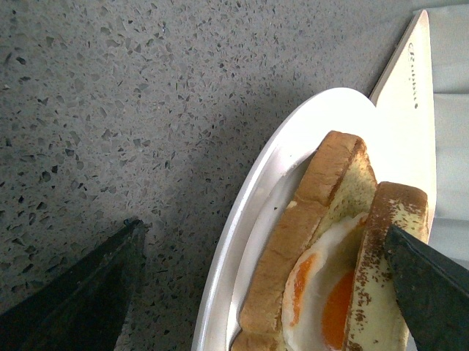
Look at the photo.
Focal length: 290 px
Is the separation between the top slice @ (385, 249) and the tool tip below 20mm? True or false? False.
Q: in the gripper frame, how should the end effector translate to align with the egg slice @ (299, 288) in mm? Leave out the unit. Count right and down as positive. (19, 32)
Along the viewing direction, how far away is the egg slice @ (299, 288) in mm? Leave out the unit. 123
